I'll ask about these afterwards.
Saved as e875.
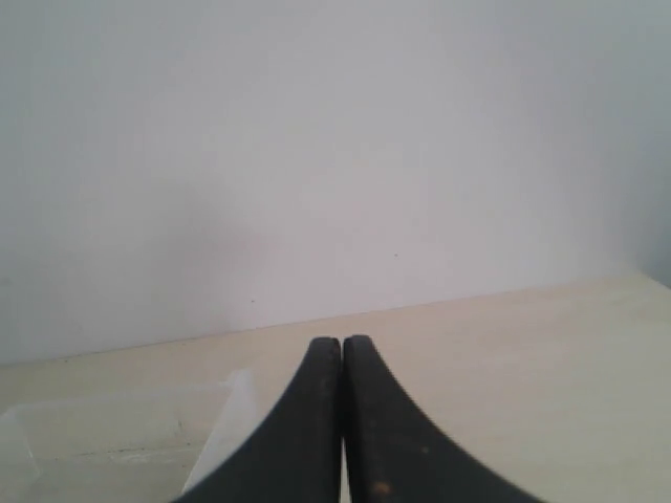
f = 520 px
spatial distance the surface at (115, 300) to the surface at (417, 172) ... 44.5 cm
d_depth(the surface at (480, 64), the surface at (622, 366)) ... 8.4 cm
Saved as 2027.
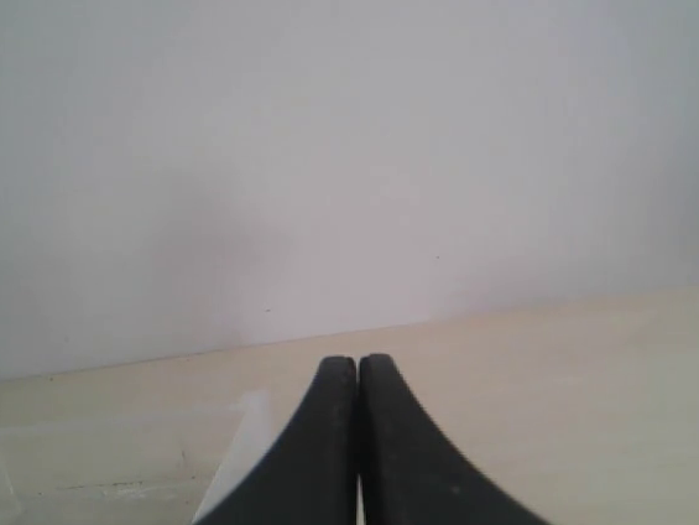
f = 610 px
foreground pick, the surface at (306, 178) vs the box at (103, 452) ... The box at (103, 452)
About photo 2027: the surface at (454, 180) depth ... 65.7 cm
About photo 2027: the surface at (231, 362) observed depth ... 71.0 cm
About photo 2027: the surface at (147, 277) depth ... 70.9 cm
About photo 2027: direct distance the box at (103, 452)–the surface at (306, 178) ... 32.4 cm
